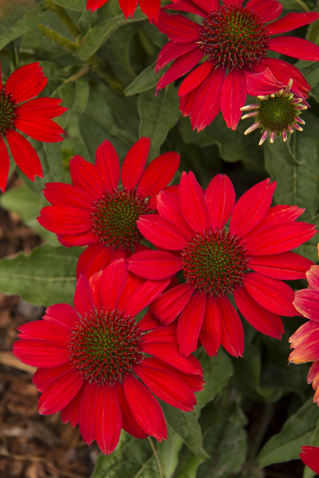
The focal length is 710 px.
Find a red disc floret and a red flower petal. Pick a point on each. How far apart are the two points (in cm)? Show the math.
Red disc floret: at (106, 346), depth ~ 28.9 cm
Red flower petal: at (191, 323), depth ~ 28.6 cm
Offset in the image plane ~ 3.6 cm
Depth offset = 28.9 - 28.6 = 0.3 cm
Straight-line distance = sqrt(offset in the image plane**2 + depth offset**2) = sqrt(3.6**2 + 0.3**2) = 3.6 cm
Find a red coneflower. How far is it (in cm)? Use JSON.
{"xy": [108, 359], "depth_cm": 28.8}
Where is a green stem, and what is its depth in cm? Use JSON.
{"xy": [57, 38], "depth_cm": 34.9}
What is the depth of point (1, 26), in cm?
34.1
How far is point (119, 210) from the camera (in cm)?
31.8
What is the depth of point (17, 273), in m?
0.409
